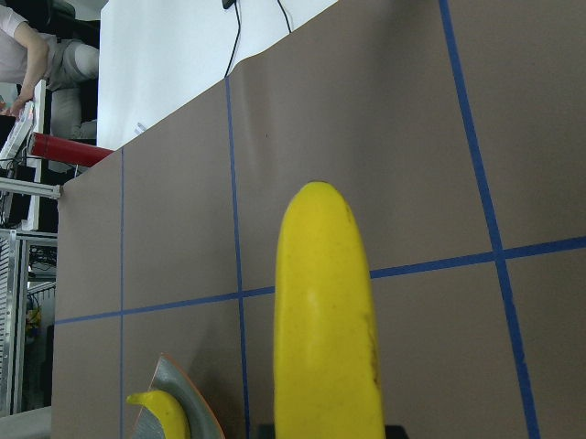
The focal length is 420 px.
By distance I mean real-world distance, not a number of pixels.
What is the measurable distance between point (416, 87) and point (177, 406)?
0.59 meters

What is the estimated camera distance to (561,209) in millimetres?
400

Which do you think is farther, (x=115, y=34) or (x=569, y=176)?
(x=115, y=34)

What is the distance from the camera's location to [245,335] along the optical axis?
672 mm

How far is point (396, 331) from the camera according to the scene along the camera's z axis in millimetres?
501

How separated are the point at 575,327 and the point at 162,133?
0.81 m

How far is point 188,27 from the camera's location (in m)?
1.11

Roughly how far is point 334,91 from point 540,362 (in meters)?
0.42

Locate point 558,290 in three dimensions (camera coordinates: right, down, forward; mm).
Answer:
(249, 68, 395)

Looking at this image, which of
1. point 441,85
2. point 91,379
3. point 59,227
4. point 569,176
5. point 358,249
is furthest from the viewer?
point 59,227

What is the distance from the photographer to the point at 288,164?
25.63 inches

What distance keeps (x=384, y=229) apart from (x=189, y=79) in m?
0.76

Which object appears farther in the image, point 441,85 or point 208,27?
point 208,27

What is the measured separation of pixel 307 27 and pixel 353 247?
22.89 inches

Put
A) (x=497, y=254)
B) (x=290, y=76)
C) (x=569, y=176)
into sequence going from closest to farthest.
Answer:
(x=569, y=176) → (x=497, y=254) → (x=290, y=76)

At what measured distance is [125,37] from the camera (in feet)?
4.47

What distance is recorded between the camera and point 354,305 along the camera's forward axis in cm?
14.7

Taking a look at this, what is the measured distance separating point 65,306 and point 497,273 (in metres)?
1.14

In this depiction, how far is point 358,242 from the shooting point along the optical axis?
0.17 meters

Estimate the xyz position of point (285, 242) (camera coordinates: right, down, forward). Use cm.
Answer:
(-0.3, 1.0, 17.1)

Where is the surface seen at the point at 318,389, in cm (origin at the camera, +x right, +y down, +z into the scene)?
(0.8, 5.4, 13.4)

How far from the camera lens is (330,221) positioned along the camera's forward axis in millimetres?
167

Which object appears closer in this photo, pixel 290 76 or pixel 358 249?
pixel 358 249
